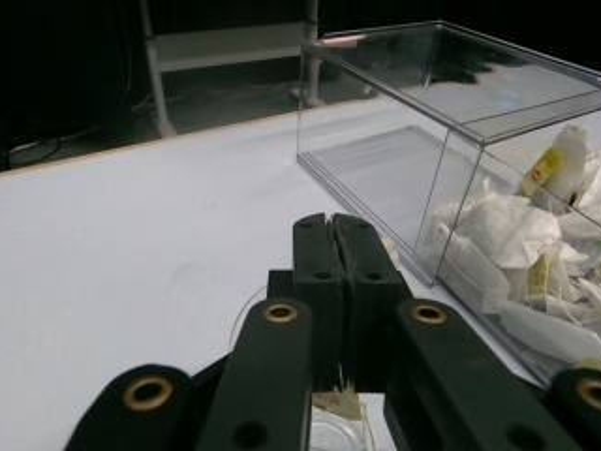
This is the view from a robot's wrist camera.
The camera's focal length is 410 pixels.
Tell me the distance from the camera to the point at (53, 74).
about 56.0 in
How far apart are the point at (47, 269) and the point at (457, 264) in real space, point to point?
about 10.7 in
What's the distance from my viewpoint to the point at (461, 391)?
about 2.1 in
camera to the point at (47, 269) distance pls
about 10.8 in
